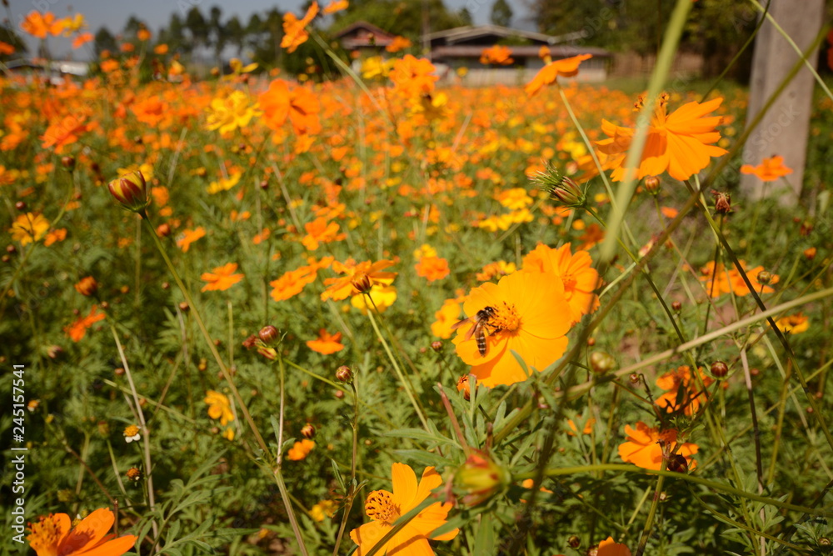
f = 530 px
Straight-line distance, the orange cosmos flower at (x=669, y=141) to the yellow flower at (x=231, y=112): 430 mm.
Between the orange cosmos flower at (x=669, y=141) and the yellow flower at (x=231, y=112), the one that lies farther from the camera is the yellow flower.
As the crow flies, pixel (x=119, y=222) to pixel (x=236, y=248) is 306 mm.
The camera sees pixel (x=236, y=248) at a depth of 609 mm.
